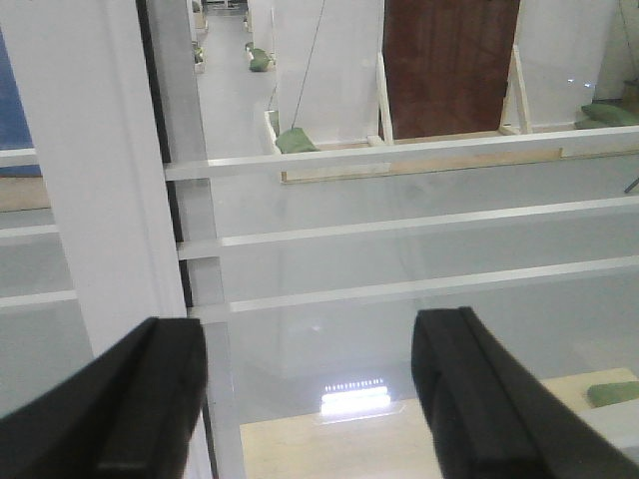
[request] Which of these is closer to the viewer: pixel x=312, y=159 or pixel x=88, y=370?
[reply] pixel x=88, y=370
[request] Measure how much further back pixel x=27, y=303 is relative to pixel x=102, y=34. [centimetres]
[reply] 13.2
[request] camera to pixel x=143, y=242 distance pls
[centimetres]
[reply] 34.6
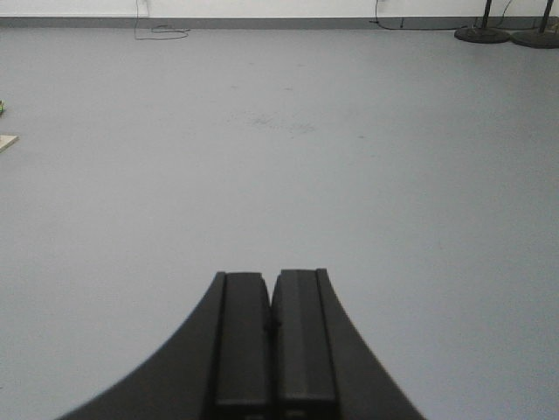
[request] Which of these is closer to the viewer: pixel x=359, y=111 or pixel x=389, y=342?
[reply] pixel x=389, y=342
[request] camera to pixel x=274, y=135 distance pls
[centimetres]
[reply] 205.6
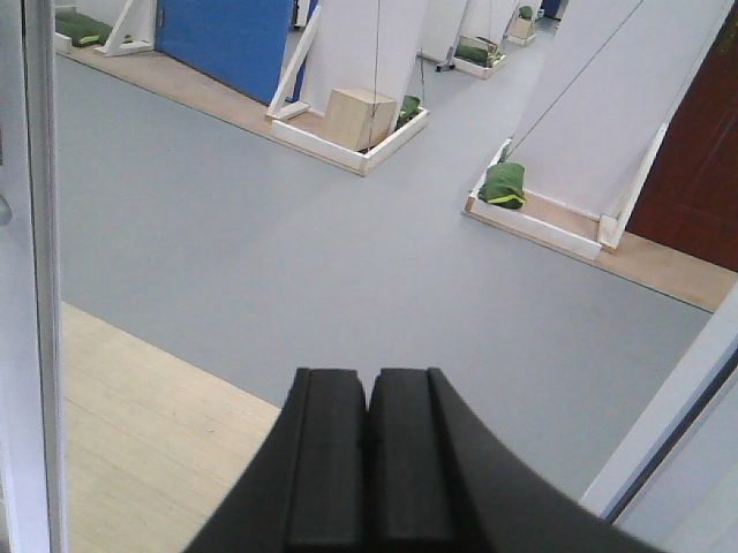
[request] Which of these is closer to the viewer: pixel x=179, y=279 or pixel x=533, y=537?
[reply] pixel x=533, y=537
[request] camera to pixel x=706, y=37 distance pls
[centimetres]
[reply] 249.5
